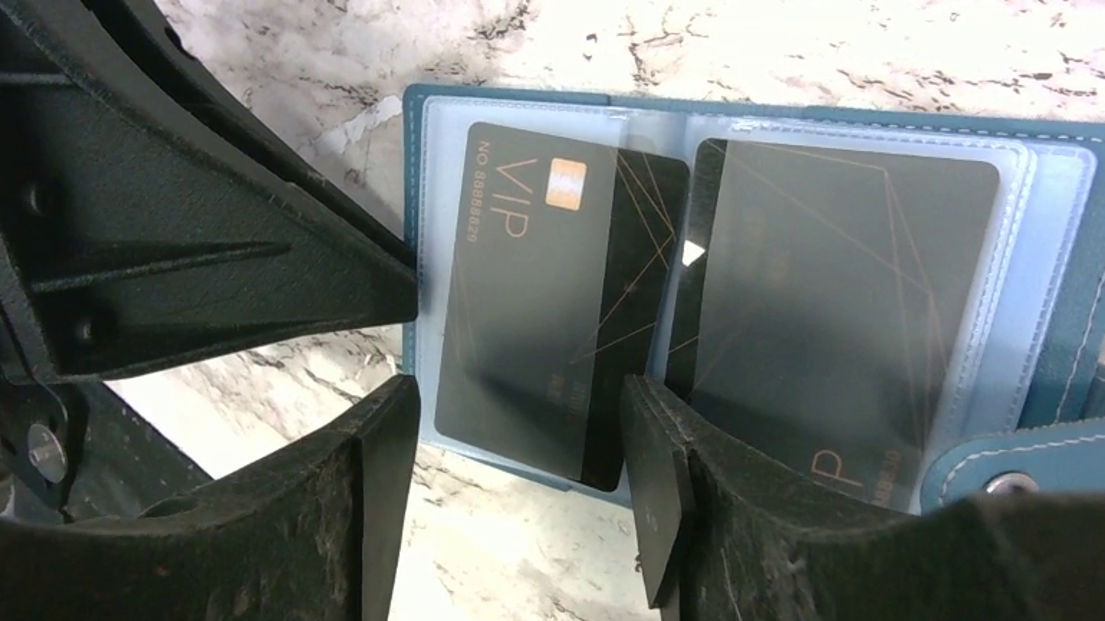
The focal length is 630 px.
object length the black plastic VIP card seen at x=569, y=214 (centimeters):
8.7
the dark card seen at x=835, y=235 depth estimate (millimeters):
126
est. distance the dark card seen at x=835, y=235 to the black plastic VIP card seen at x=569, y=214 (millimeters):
59
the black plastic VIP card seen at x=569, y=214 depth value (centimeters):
14.9
